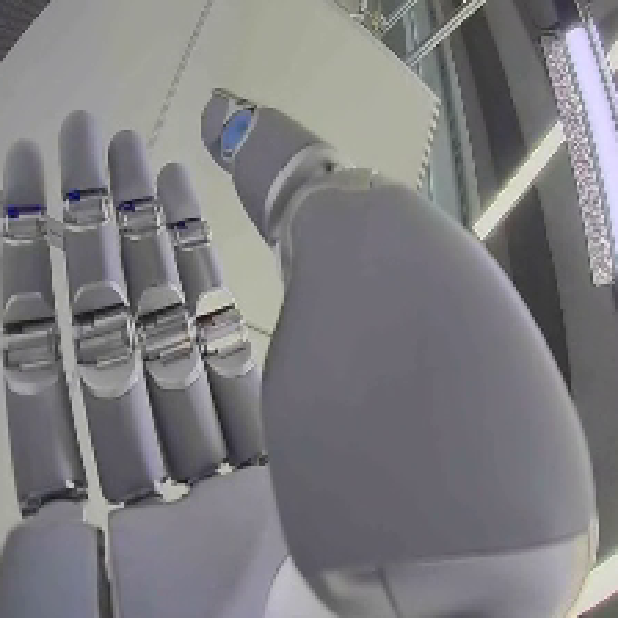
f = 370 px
What's the as-the-crow-flies distance from point (577, 337) to point (15, 97) (m)? Roughly is fine. Format: JSON -> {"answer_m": 2.99}
What's the as-the-crow-flies distance from point (332, 15) to point (324, 78) (m)? Roughly is fine. Format: JSON -> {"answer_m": 0.20}
What's the as-the-crow-flies distance from point (194, 28) to point (166, 48) (m)? Roughly is fine. Format: JSON -> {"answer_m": 0.11}
How far does point (616, 420) lie from the point of view of this shot (m)? Roughly is fine. Format: JSON -> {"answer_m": 1.82}
Is point (324, 78) set back farther from the camera than point (15, 97)? Format: JSON -> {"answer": true}
